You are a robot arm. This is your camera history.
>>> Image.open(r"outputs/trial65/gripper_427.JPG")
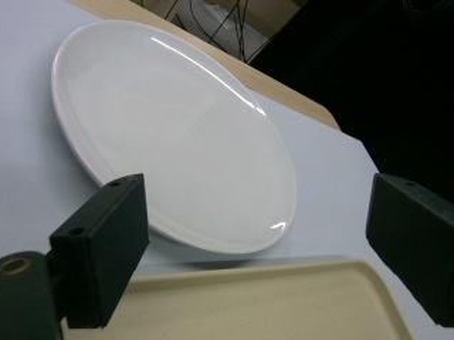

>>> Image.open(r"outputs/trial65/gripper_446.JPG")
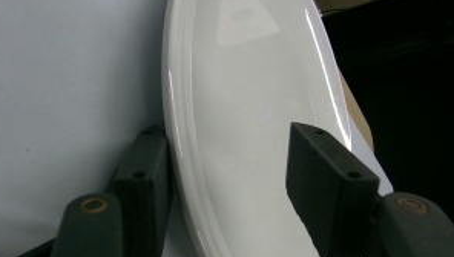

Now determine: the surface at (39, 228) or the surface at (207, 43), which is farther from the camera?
surface at (207, 43)
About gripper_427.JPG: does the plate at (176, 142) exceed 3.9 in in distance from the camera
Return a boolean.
true
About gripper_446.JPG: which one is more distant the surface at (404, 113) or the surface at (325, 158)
surface at (404, 113)
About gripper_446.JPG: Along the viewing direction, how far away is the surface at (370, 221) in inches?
2.9
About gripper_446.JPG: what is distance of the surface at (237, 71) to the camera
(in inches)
6.5
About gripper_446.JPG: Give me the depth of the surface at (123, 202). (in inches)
2.7
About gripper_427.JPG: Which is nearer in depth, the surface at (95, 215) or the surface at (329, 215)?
surface at (95, 215)
